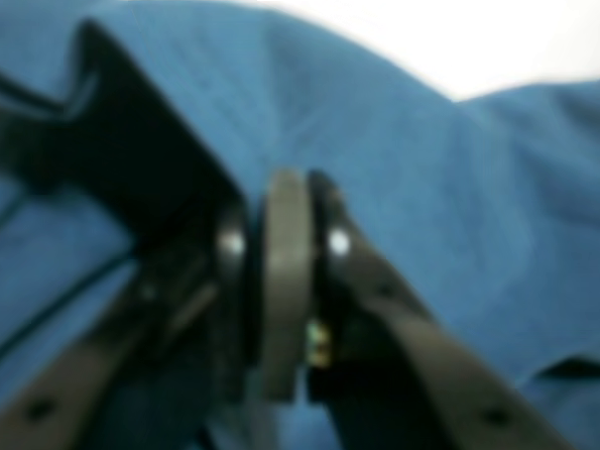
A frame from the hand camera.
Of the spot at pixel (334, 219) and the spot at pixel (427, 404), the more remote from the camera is the spot at pixel (334, 219).
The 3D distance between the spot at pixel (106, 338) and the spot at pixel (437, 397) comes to 4.4cm.
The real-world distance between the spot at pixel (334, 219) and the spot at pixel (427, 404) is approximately 4.1cm.
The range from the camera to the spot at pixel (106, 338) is 7.4cm.
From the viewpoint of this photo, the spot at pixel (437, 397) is 6.5cm away.
